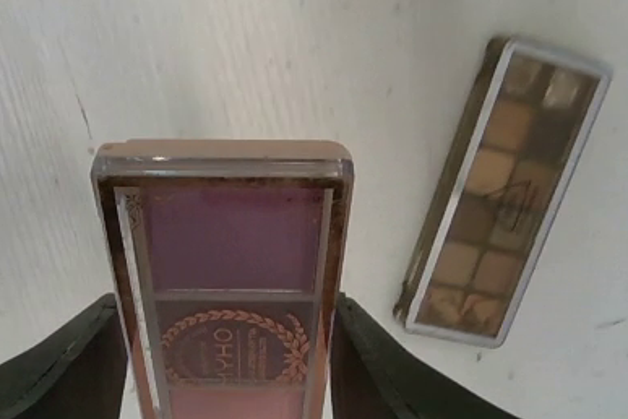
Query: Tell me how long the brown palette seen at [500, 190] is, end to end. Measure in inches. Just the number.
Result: 5.2
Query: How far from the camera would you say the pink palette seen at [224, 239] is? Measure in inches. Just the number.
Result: 5.0
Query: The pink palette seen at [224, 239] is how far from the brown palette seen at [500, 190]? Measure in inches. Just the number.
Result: 7.1
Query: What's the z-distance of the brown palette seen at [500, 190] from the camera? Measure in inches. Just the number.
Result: 10.6
